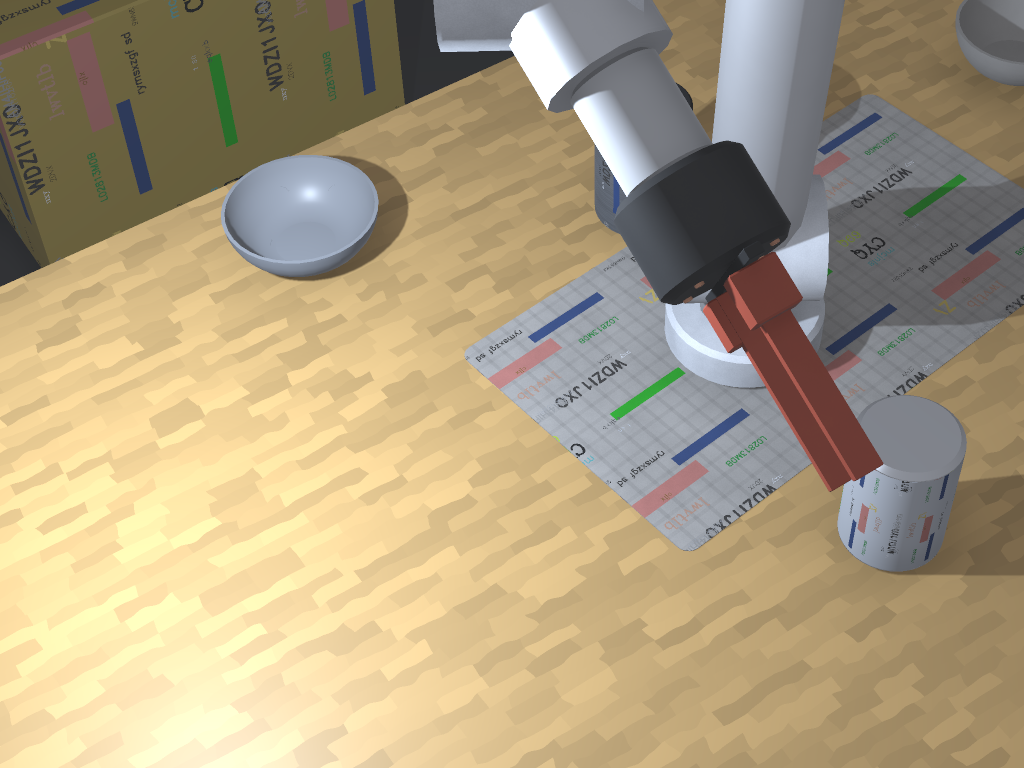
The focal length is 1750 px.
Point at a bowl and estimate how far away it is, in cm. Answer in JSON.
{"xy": [300, 214], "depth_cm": 146.8}
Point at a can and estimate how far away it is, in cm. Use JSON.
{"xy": [906, 487], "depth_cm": 114.0}
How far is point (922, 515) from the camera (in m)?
1.163
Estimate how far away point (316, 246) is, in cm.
144.3
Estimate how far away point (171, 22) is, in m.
2.494
